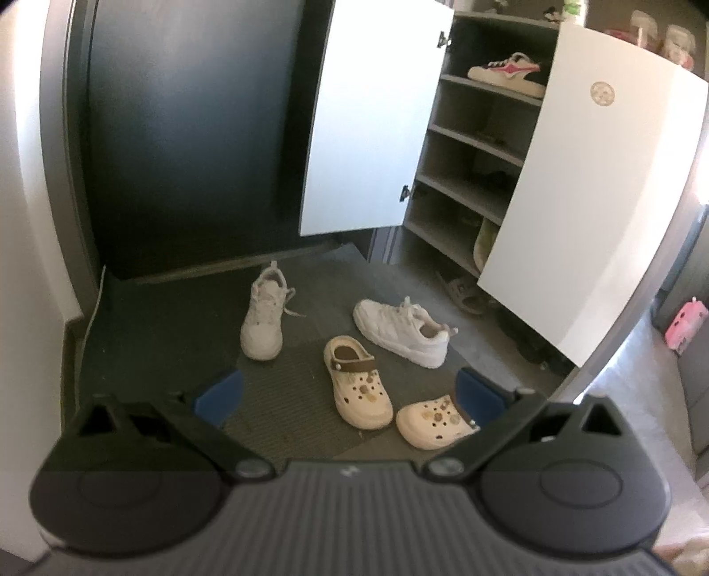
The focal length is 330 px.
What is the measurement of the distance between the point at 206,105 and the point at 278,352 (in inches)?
27.74

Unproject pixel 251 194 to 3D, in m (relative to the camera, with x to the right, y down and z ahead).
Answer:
(-0.321, -0.323, 0.994)

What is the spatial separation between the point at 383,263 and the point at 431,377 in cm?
53.5

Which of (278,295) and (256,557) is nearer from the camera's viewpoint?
(256,557)

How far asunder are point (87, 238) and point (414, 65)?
999 mm

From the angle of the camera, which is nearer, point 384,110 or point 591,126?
point 591,126

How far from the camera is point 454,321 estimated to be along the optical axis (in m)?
1.045

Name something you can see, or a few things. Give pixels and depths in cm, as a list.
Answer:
- dark door (191, 133): 76.9 cm
- white-doored cabinet (575, 187): 60.1 cm

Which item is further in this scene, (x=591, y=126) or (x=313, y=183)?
(x=313, y=183)

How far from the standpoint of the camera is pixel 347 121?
80.4 cm

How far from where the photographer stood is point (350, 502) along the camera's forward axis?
5.0 cm

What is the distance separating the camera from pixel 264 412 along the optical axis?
0.664 m

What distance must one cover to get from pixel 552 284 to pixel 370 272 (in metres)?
0.637

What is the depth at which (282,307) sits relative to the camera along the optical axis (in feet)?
2.796

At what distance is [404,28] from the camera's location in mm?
679

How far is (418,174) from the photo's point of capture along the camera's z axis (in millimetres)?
1035

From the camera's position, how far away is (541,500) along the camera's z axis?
0.044 m

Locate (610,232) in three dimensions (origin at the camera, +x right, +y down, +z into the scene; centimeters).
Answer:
(58.0, -14.0, 55.9)
